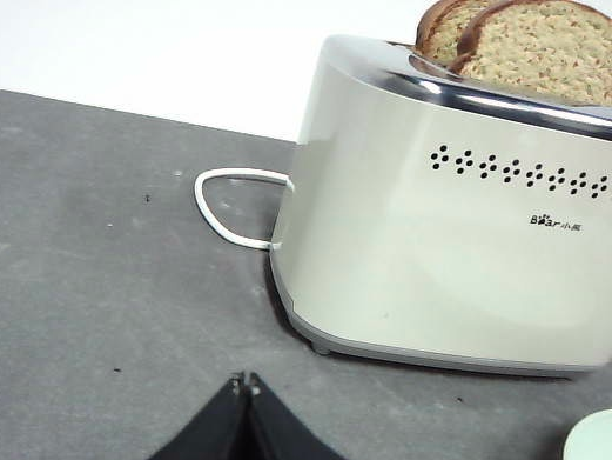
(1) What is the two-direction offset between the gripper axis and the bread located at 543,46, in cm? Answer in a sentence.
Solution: The sideways and vertical offset from the gripper's axis to the bread located at 543,46 is 18.9 centimeters right and 9.3 centimeters up.
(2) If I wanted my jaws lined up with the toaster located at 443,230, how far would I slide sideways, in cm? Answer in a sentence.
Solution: Taken left-right from the claw, the toaster located at 443,230 is located 11.0 centimeters right.
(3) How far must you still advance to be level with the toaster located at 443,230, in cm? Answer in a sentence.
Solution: The approach depth from the fingertips to the toaster located at 443,230 is about 17.2 centimeters.
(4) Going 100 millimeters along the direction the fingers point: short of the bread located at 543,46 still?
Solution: Yes.
